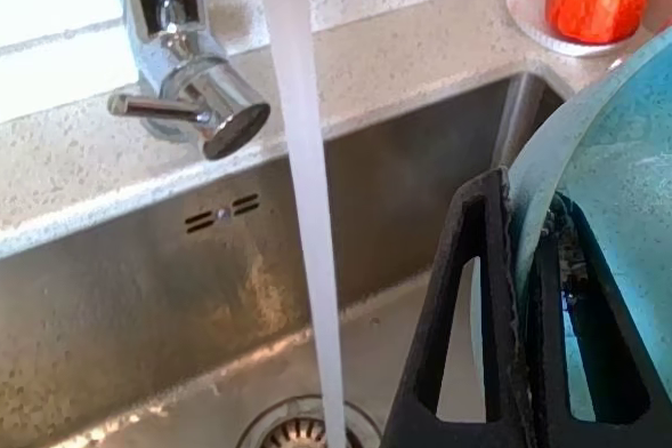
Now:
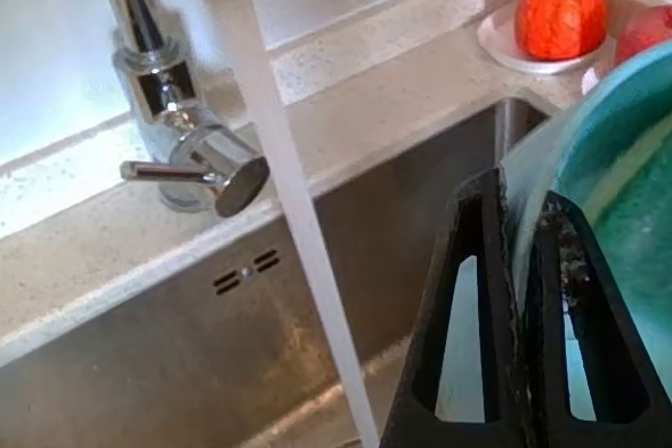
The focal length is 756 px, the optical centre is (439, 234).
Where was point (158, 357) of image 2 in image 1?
[114, 288]
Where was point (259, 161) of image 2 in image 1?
[260, 106]
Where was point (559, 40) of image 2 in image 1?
[592, 22]
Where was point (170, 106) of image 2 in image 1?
[169, 27]
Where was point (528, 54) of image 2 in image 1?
[556, 30]
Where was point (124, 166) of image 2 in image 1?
[114, 98]
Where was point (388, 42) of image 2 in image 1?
out of view
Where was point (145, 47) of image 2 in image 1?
out of view
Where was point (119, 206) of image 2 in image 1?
[94, 119]
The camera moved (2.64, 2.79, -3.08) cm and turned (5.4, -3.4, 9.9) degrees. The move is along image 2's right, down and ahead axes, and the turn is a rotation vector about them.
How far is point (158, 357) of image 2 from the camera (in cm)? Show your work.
Match in image 1: (114, 288)
Lens distortion: small
Without the rotation = (114, 288) rotated by (-5.4, 3.4, -9.9) degrees = (181, 409)
Shift in y = 409 − 357 = 52 px
Pixels from centre = 409 − 234 = 175 px
Depth = (focal length × move down − pixels from centre × move ahead) ÷ shift = (756 × 2.79 − 175 × (-3.08)) ÷ 52 = (2109.24 − (-539)) ÷ 52 = 2648.24 ÷ 52 = 50.9 cm
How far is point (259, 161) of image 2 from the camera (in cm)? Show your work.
Match in image 1: (260, 106)
Lens distortion: small
Without the rotation = (260, 106) rotated by (-5.4, 3.4, -9.9) degrees = (295, 207)
Shift in y = 207 − 161 = 46 px
Pixels from centre = 207 − 234 = -27 px
Depth = (focal length × move down − pixels from centre × move ahead) ÷ shift = (756 × 2.79 − (-27) × (-3.08)) ÷ 46 = (2109.24 − 83.16) ÷ 46 = 2026.08 ÷ 46 = 44.0 cm
